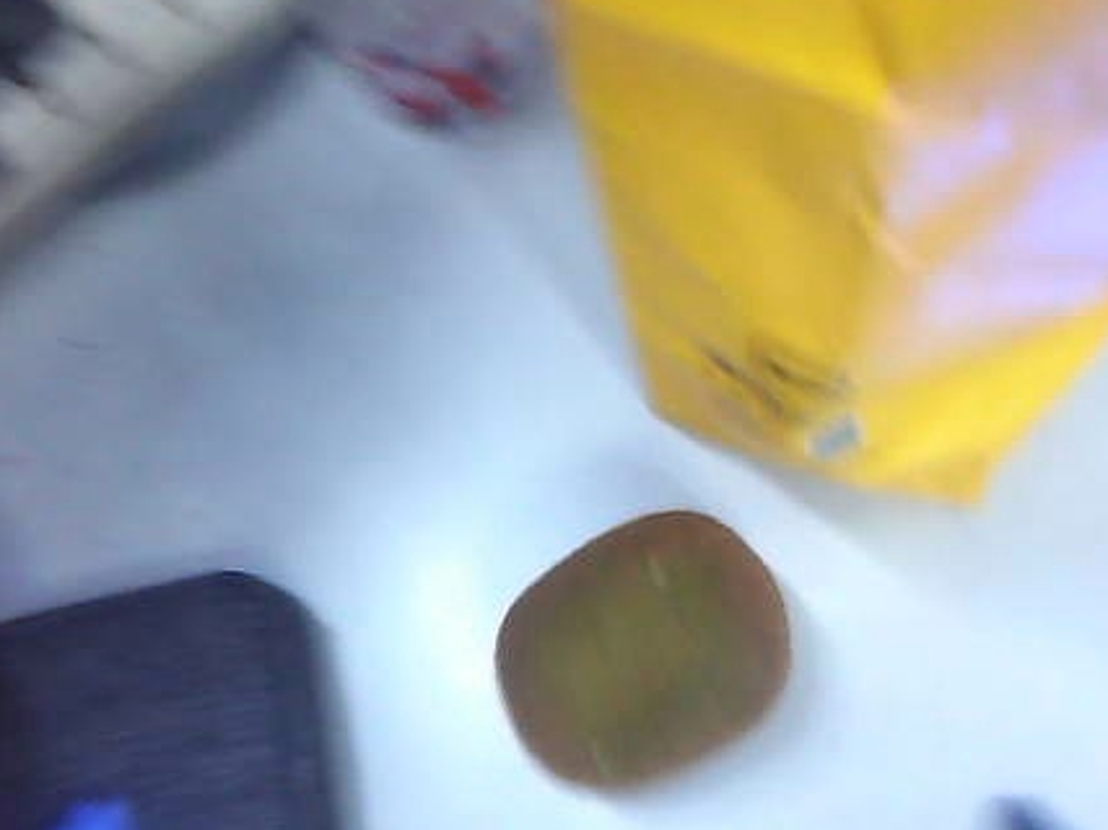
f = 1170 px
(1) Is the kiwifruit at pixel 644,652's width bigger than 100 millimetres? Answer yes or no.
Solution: No
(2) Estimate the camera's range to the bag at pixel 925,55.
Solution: About 131 millimetres.
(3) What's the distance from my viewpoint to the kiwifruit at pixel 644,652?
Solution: Estimated at 274 millimetres.
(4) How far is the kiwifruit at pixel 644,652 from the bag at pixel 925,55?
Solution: roughly 181 millimetres
